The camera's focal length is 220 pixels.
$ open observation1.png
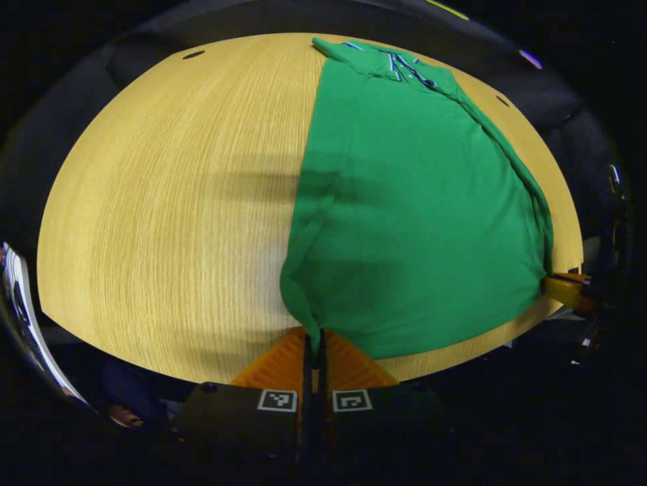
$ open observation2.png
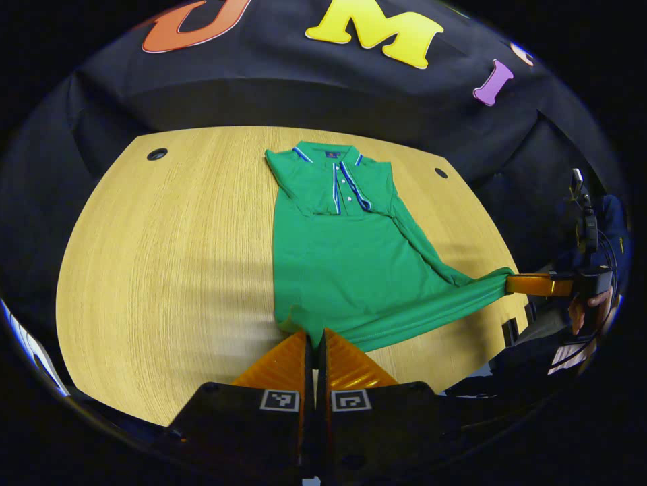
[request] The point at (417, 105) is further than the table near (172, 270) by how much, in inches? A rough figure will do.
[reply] 9 inches
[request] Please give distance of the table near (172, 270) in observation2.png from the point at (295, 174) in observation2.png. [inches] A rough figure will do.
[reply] 11 inches
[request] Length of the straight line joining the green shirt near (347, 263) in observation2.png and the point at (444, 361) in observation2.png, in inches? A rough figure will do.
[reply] 9 inches
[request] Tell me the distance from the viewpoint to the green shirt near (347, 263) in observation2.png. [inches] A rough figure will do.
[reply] 12 inches
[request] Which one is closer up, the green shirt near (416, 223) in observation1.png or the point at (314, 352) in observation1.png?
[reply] the point at (314, 352) in observation1.png
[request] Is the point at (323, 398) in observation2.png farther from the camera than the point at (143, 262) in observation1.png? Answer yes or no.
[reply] no
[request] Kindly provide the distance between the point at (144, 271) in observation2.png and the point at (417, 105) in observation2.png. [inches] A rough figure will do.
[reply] 30 inches
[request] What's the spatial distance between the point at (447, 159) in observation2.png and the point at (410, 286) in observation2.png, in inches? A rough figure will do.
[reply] 29 inches
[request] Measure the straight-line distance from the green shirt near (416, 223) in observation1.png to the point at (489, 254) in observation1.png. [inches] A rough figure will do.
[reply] 3 inches
